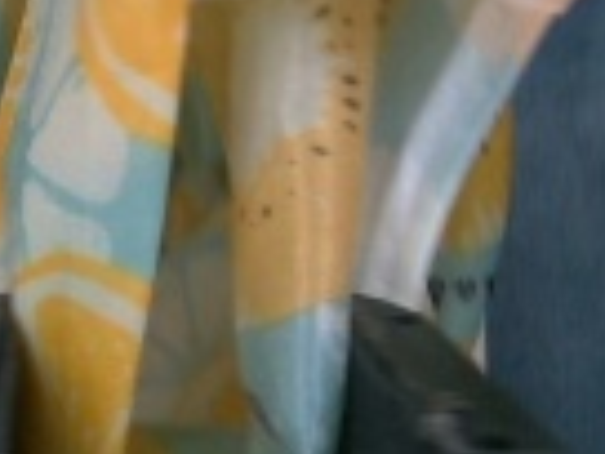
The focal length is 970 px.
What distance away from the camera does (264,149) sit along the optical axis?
8.5 cm

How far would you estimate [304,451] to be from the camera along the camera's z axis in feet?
0.28

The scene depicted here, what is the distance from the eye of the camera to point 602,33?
0.27 metres

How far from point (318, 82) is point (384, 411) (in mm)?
28

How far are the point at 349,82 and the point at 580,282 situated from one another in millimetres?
189

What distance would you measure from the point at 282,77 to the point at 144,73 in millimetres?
14

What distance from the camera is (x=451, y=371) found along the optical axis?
82 millimetres

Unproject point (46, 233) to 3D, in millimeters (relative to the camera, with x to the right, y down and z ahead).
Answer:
(-22, 0, 80)

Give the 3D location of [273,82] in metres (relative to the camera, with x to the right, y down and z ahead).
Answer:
(-0.003, -0.012, 0.085)

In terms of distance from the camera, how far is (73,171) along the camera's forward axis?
0.257 feet

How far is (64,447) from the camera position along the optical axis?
0.08 meters

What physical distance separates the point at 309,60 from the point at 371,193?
0.050 ft

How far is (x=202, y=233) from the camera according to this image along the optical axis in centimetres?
10.8

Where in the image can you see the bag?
(149, 322)

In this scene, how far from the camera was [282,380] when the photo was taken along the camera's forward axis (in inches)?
3.39
